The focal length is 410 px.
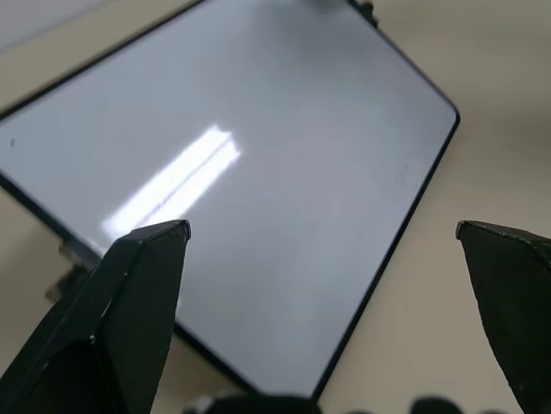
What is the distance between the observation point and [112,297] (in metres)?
0.064

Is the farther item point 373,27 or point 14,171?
point 373,27

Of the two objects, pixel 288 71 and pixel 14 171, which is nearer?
pixel 14 171

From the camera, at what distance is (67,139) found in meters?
0.196

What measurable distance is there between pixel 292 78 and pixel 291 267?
129 mm

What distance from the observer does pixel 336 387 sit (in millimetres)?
209

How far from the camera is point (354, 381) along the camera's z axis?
210 millimetres

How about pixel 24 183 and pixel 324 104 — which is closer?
pixel 24 183

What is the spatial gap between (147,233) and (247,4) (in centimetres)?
24.3

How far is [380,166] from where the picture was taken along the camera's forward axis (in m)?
0.278

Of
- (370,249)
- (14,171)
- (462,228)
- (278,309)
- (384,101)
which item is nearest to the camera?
(462,228)

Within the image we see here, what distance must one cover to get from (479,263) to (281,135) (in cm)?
17.3

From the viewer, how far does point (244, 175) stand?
0.231 m

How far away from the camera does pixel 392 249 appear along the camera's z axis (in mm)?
256

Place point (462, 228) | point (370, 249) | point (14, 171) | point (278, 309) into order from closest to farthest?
point (462, 228) → point (14, 171) → point (278, 309) → point (370, 249)

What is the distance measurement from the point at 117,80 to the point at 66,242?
0.091 m

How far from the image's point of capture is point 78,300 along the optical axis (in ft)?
0.212

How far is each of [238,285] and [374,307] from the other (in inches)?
3.27

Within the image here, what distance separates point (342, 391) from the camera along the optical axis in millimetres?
208

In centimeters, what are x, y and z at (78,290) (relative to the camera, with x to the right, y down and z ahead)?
(-3.2, 1.3, 6.7)

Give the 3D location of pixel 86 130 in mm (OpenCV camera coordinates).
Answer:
(-91, -37, 201)

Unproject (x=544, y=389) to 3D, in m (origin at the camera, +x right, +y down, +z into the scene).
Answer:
(0.047, 0.032, 0.069)

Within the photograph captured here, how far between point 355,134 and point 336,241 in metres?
0.081
